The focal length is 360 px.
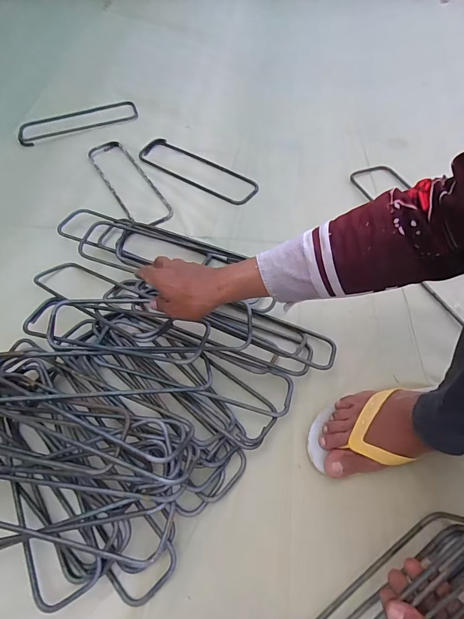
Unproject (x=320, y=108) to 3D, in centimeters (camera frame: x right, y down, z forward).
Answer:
(29.3, -66.8, 119.0)

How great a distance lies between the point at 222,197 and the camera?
765mm

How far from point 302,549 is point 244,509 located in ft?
0.278

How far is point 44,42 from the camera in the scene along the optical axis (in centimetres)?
135.2

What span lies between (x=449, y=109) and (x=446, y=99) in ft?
0.121

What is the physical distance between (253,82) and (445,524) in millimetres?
1255

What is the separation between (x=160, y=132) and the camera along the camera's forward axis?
0.893 metres

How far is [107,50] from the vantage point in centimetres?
129.8

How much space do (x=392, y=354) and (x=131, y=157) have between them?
719 millimetres

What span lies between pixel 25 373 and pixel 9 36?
1506 mm

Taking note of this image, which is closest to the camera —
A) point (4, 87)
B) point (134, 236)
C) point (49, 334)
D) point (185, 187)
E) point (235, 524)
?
point (235, 524)

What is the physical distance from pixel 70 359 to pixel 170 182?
44.5 centimetres

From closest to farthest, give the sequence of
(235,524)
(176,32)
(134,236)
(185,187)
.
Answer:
(235,524), (134,236), (185,187), (176,32)

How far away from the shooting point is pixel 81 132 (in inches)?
35.42

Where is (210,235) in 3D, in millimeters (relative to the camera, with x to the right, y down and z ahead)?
(-44, -148, 716)

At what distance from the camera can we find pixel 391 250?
0.355 meters

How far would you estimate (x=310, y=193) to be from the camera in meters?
0.796

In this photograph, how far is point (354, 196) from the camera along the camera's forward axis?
2.616ft

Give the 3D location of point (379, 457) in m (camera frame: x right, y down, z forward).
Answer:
(0.190, 0.190, 0.461)

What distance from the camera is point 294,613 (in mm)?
416

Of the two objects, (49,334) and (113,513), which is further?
(49,334)

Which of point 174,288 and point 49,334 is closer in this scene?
point 174,288

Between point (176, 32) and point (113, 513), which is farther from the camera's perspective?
point (176, 32)
